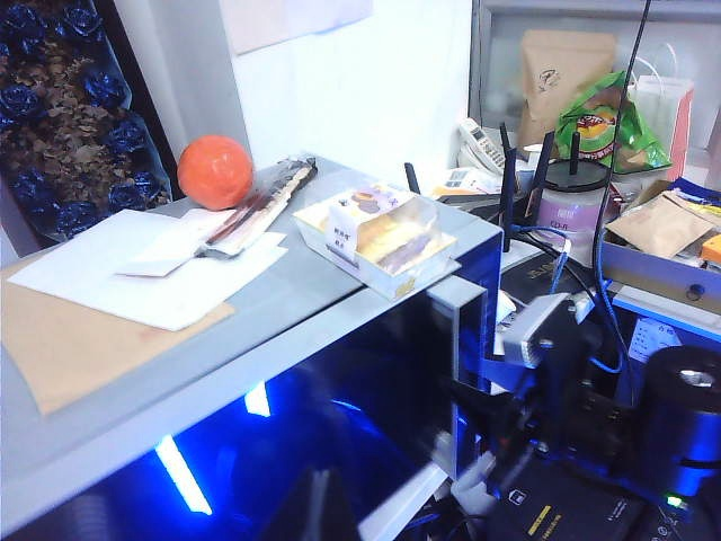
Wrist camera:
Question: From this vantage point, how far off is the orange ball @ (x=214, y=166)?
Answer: 52.5 centimetres.

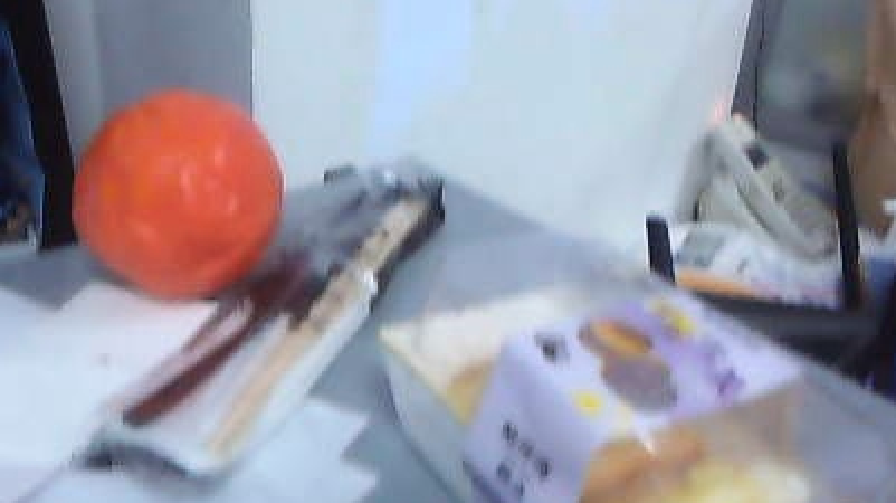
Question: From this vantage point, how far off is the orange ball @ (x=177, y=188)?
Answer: 35.0 centimetres.

